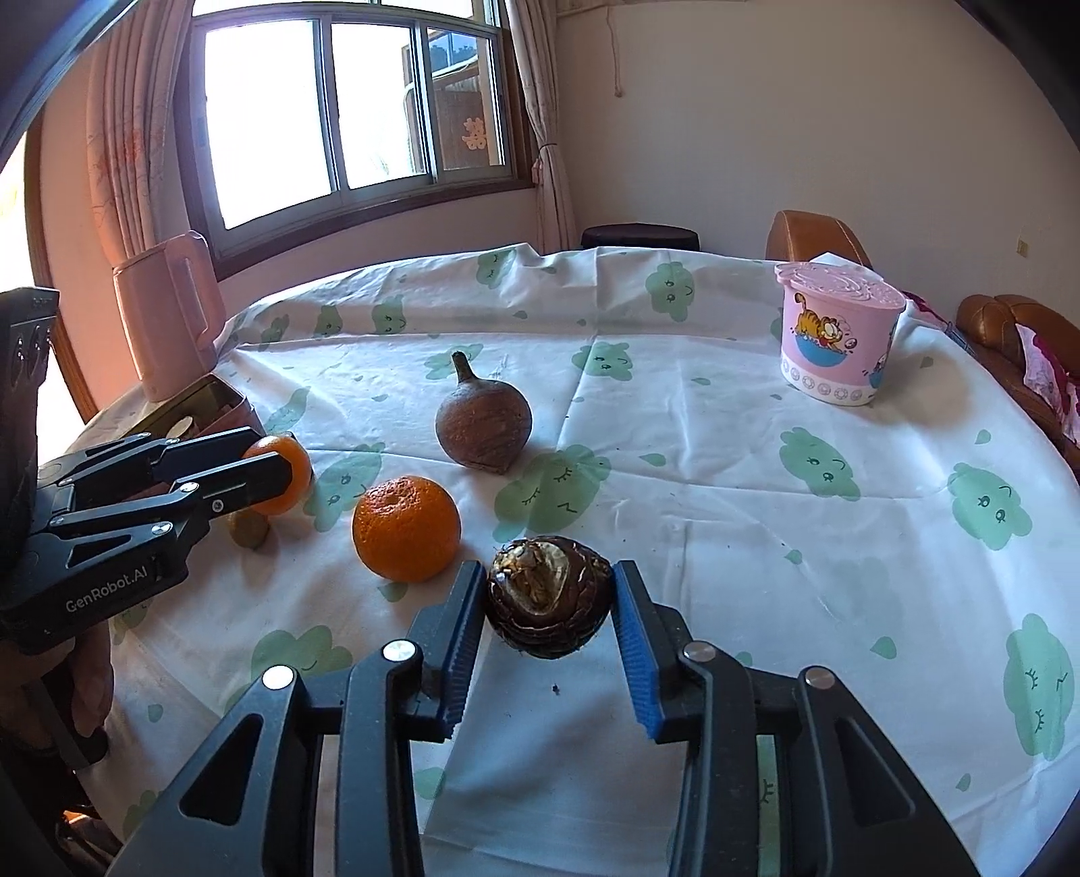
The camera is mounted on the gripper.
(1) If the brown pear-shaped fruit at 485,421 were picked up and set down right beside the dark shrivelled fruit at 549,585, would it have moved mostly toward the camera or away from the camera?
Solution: toward the camera
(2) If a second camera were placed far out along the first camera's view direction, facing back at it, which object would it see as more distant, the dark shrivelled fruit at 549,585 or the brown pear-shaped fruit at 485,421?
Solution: the dark shrivelled fruit
